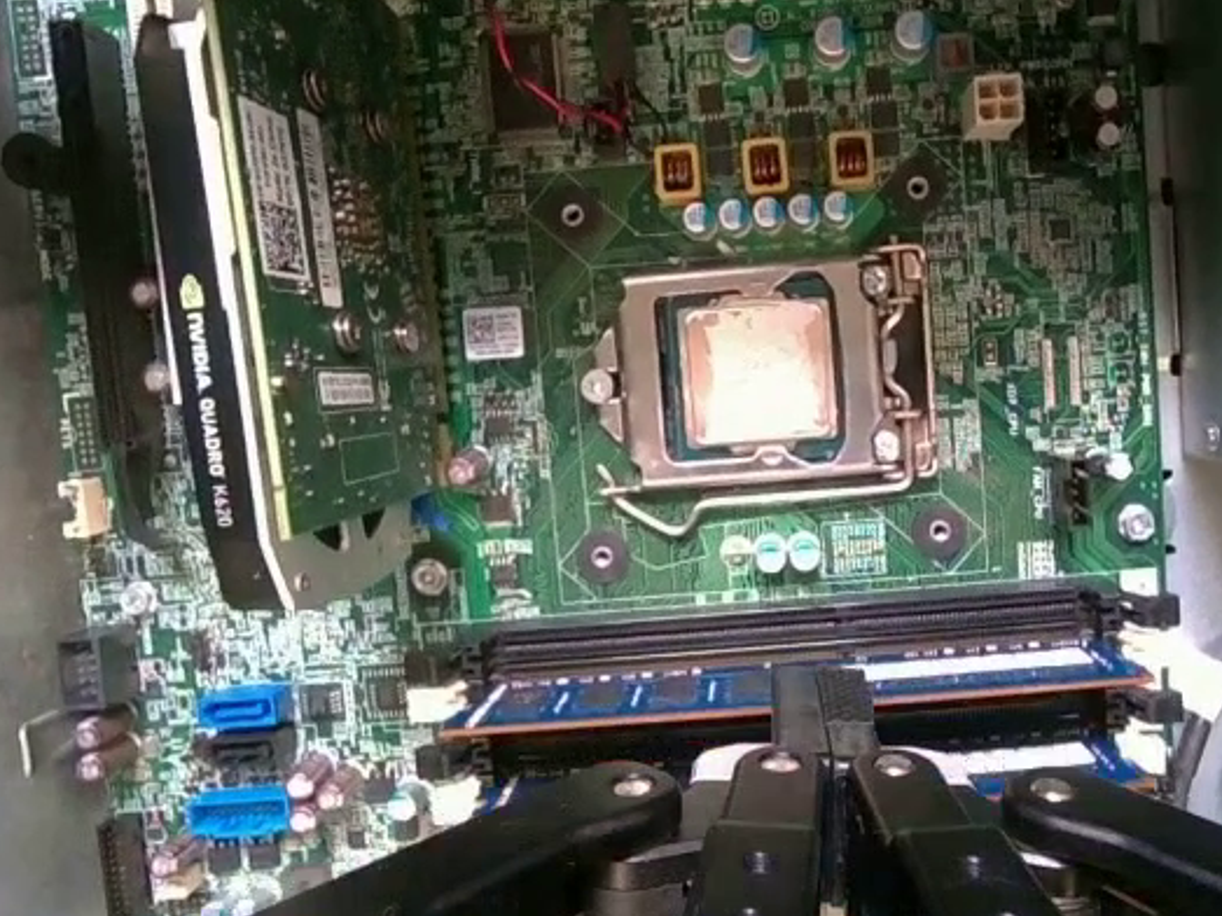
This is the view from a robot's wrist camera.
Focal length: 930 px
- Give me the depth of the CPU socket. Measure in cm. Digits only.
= 19.8
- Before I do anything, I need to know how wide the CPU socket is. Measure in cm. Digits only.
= 5.1
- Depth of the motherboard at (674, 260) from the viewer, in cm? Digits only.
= 20.0
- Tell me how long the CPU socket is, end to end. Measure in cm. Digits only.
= 7.3
